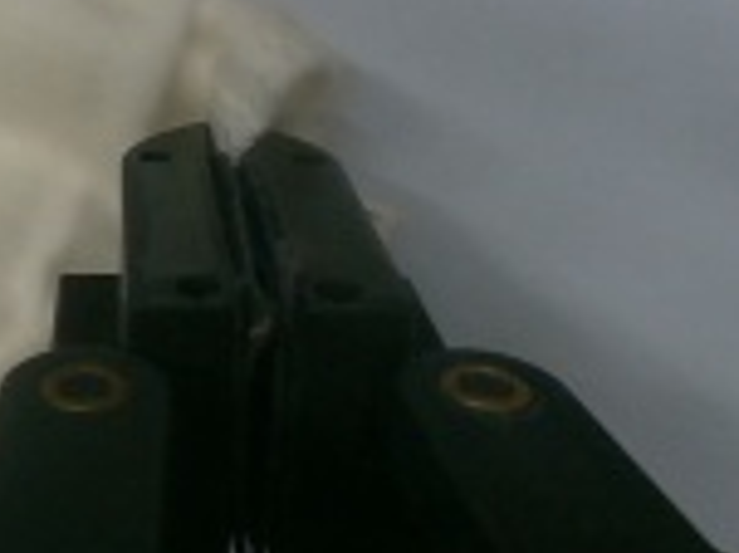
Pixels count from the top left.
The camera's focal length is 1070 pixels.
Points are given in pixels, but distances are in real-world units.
How far is it from pixel x=178, y=168 over to pixel x=61, y=398? Answer: 2.9 cm
Range to pixel x=599, y=442? Answer: 7.3 cm
What's the range from the camera to pixel x=144, y=300? Answer: 7.7 cm
closer one? pixel x=178, y=168 / pixel x=105, y=428 Answer: pixel x=105, y=428
pixel x=173, y=178 vs pixel x=70, y=447, which is further away Answer: pixel x=173, y=178
